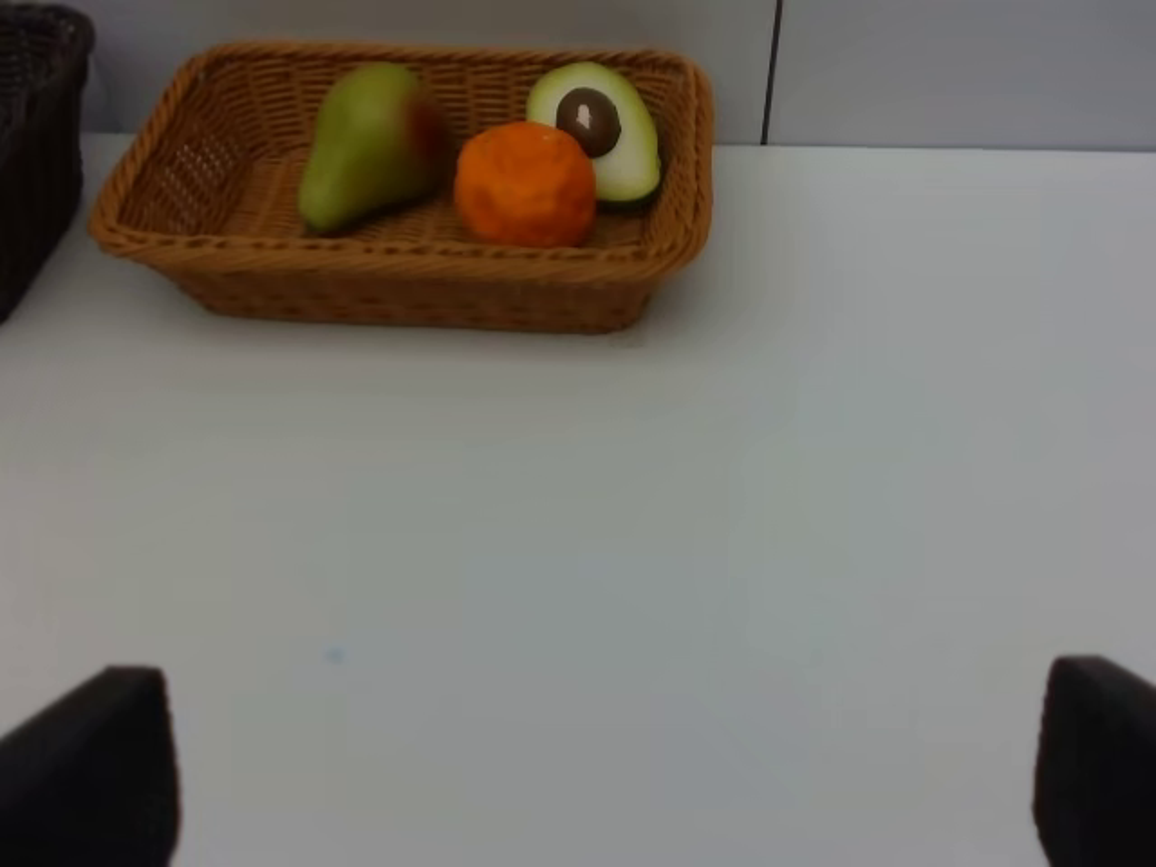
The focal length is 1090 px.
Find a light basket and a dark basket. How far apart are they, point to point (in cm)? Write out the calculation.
Light basket: pixel (400, 282), depth ≈ 52.2 cm
Dark basket: pixel (38, 143), depth ≈ 55.4 cm
Difference in the image plane ≈ 20.0 cm
Depth difference = 55.4 - 52.2 = 3.2 cm
Total distance = √(difference in the image plane² + depth difference²) = √(20.0² + 3.2²) = 20.3 cm
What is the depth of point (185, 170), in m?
0.58
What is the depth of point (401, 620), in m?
0.45
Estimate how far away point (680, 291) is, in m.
0.58
